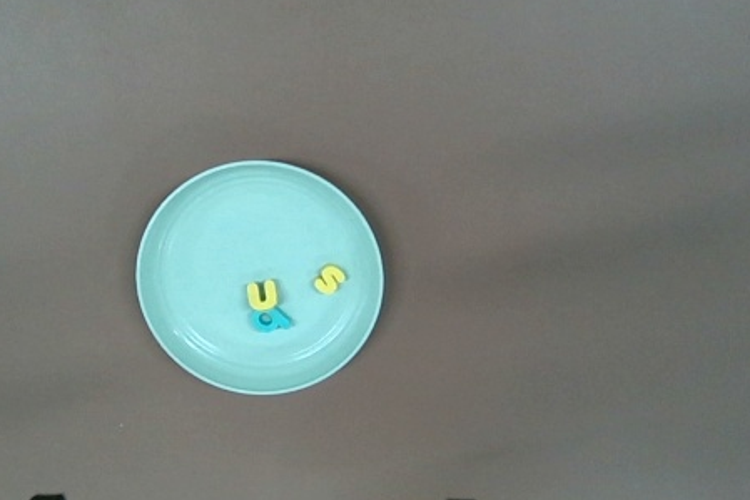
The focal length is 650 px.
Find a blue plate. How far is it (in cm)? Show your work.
Pixel: (243, 224)
Endpoints: (137, 277), (383, 277)
Apparent size = 383 - 137 = 246 px
Actual size ≈ 19.7 cm
Depth = focal length * actual size / apparent size = 650 * 19.7 / 246 = 52.1 cm
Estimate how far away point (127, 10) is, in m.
0.475
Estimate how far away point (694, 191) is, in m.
0.512
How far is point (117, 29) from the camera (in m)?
0.479
